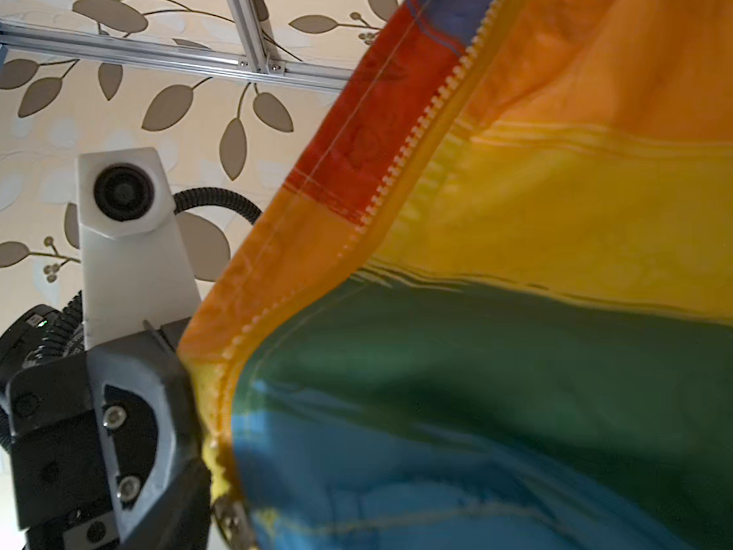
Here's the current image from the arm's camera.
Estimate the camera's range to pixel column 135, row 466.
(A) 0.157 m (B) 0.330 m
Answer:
A
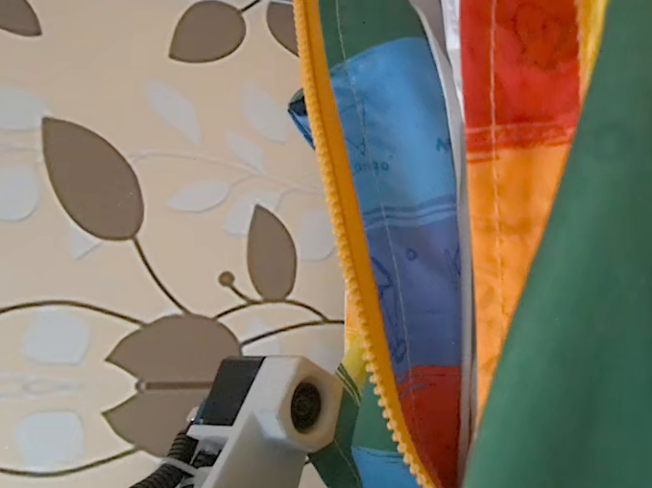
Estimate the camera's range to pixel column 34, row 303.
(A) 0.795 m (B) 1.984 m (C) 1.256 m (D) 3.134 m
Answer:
A
